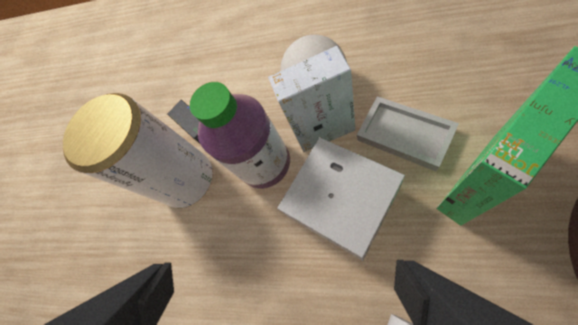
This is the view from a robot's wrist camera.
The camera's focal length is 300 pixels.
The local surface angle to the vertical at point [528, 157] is 90°.
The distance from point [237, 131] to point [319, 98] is 6.8 centimeters.
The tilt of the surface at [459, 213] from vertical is 0°.
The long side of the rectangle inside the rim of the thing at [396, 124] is 6.7 centimeters.
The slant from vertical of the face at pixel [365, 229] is 90°.
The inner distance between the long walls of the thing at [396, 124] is 3.5 centimeters.
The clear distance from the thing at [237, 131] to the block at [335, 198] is 2.6 centimeters.
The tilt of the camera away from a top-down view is 25°.
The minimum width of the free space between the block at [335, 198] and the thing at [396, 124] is 2.8 centimeters.
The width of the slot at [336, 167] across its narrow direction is 0.6 centimeters.
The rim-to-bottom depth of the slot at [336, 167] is 1.0 centimeters.
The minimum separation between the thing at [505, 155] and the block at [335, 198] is 3.3 centimeters.
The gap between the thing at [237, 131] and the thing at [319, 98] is 1.3 centimeters.
